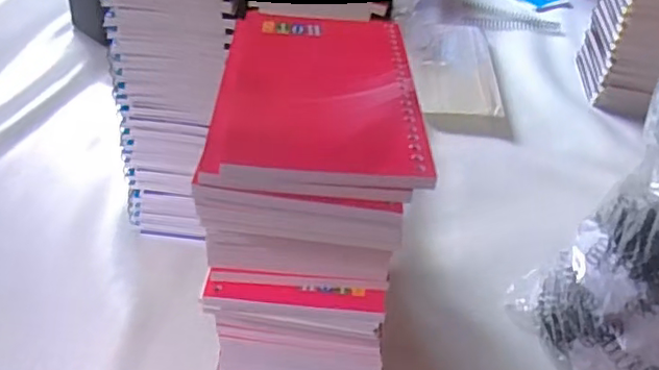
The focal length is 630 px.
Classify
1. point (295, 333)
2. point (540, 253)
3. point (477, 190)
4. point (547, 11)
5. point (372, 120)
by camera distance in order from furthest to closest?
point (547, 11), point (477, 190), point (540, 253), point (295, 333), point (372, 120)

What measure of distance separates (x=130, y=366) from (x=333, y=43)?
285 millimetres

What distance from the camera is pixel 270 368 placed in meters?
0.323

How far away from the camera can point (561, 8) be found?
1017 millimetres

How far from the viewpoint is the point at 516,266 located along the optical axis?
564mm

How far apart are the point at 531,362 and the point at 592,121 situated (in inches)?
14.71

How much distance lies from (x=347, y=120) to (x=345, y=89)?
0.022 metres

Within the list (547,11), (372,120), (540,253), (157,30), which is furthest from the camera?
(547,11)

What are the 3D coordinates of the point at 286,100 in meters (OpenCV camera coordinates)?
(-0.019, -0.036, 0.268)

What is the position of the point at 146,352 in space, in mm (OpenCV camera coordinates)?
(-134, 123, 459)

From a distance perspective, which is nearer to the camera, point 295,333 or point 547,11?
point 295,333

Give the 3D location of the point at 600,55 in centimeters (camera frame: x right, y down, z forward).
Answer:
(34.0, -16.2, 78.7)

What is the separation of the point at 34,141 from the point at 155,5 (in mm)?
277

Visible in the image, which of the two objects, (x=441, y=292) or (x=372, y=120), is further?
(x=441, y=292)

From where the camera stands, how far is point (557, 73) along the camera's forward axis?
85.8 centimetres

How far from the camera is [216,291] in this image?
0.912 feet

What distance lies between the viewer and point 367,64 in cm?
28.9

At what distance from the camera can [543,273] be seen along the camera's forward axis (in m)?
0.534

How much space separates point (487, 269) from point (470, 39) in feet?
1.383

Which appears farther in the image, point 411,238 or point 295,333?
point 411,238

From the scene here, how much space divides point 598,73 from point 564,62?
3.86 inches

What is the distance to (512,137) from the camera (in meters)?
0.724

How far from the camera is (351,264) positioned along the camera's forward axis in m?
0.278
